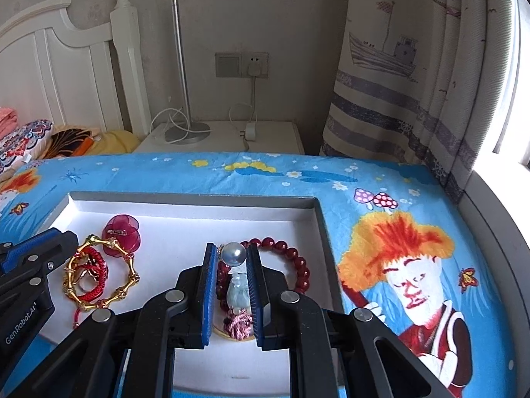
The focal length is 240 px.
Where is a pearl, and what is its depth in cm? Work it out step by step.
Position in the image: (233, 252)
Endpoints: (233, 242), (233, 266)
Apparent span = 266 - 242 = 24 px
Actual span ≈ 1.3 cm
Distance from the camera = focal length × actual span / apparent span = 240 × 1.3 / 24 = 13.0 cm
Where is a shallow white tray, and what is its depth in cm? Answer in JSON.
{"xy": [175, 231], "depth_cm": 23.4}
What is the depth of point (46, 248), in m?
0.12
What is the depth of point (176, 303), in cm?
7.2
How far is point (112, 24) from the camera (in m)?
0.57
